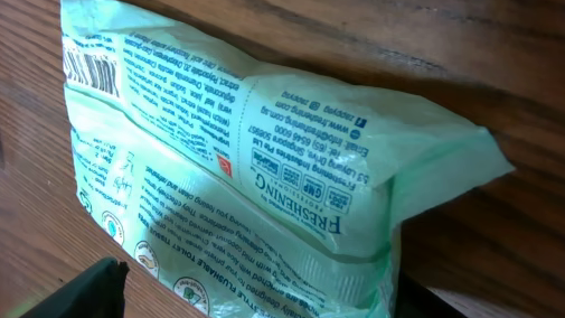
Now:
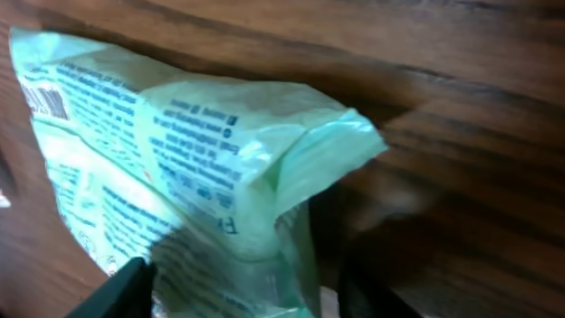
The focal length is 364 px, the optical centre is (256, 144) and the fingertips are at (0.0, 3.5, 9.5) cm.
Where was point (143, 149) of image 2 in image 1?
[237, 137]
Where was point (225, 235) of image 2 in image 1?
[324, 233]
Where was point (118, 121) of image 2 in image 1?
[208, 105]
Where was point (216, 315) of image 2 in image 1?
[276, 310]
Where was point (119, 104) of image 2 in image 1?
[214, 88]
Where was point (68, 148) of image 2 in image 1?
[107, 122]
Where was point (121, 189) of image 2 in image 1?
[171, 173]
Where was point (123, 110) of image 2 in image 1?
[219, 94]
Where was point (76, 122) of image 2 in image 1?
[131, 97]
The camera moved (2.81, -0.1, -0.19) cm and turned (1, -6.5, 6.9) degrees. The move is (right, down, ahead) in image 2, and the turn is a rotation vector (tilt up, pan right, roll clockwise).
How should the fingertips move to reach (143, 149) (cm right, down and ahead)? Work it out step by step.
Same point in image 1: (237, 137)
Lens distortion: small
Without the rotation = (237, 137) rotated by (-1, 6.5, -6.9) degrees = (278, 143)
Shift in x = 278 - 143 = 135 px
Pixels from centre = 278 - 256 = 22 px
Depth = (focal length * move right - pixels from centre * move ahead) / shift = (364 * 2.81 - 22 * (-0.19)) / 135 = (1022.84 - (-4.18)) / 135 = 1027.02 / 135 = 7.6 cm
Right of the camera = (x - centre x) * depth / focal length = (143 - 256) * 7.6 / 364 = -2.4 cm
Down from the camera = (y - centre y) * depth / focal length = (149 - 144) * 7.6 / 364 = 0.1 cm
From the fingertips = (right, down, depth) - fingertips = (-2.4, 0.1, 7.6) - (0.0, 3.5, 9.5) = (-2.4, -3.4, -1.9) cm
If I closed now, would that point be between the fingertips? no
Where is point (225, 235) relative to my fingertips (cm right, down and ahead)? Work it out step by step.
Same point in image 1: (324, 233)
Lens distortion: small
Without the rotation = (324, 233) rotated by (-1, 6.5, -6.9) degrees = (379, 231)
Shift in x = 379 - 225 = 154 px
Pixels from centre = 379 - 256 = 123 px
Depth = (focal length * move right - pixels from centre * move ahead) / shift = (364 * 2.81 - 123 * (-0.19)) / 154 = (1022.84 - (-23.37)) / 154 = 1046.21 / 154 = 6.8 cm
Right of the camera = (x - centre x) * depth / focal length = (225 - 256) * 6.8 / 364 = -0.6 cm
Down from the camera = (y - centre y) * depth / focal length = (235 - 144) * 6.8 / 364 = 1.7 cm
From the fingertips = (right, down, depth) - fingertips = (-0.6, 1.7, 6.8) - (0.0, 3.5, 9.5) = (-0.6, -1.8, -2.7) cm
If I closed now, would that point be between the fingertips? no
